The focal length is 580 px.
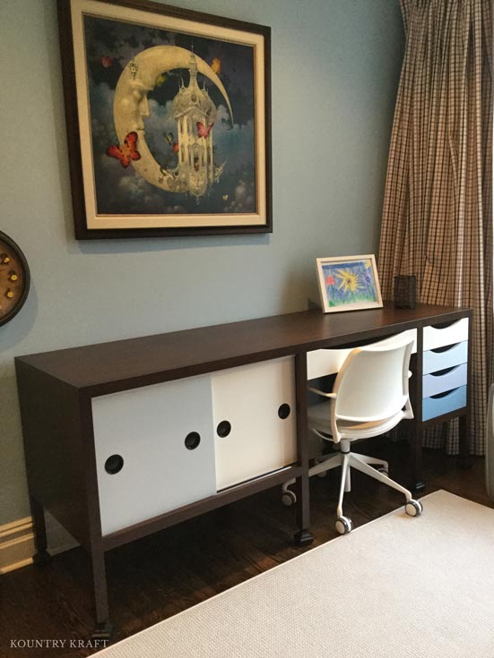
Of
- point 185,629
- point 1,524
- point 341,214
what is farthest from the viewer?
point 341,214

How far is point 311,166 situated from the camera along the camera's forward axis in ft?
9.18

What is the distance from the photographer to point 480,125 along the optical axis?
2781mm

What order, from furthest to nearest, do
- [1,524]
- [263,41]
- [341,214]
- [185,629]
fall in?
[341,214] > [263,41] > [1,524] > [185,629]

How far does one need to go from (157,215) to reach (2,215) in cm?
58

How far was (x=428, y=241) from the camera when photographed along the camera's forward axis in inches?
118

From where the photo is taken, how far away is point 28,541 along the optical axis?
84.6 inches

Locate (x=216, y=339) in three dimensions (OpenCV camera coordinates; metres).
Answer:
(-0.12, 0.04, 2.21)

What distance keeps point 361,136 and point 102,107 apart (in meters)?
1.44

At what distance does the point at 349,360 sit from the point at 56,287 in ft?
3.62

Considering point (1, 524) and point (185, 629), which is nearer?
point (185, 629)

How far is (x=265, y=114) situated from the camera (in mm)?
2545

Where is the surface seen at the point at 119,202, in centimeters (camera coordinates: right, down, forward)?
(-48, -48, 220)

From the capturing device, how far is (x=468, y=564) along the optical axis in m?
2.04

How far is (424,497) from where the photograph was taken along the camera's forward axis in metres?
2.55

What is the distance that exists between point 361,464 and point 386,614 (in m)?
0.78

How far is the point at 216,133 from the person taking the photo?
2.42 meters

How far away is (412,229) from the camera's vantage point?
3.07 metres

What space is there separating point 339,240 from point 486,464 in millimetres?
1272

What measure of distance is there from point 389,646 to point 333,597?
10.2 inches

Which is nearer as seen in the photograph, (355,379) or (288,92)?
(355,379)

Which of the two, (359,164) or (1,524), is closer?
(1,524)

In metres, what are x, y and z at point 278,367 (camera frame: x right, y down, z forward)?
(0.11, 0.14, 2.09)
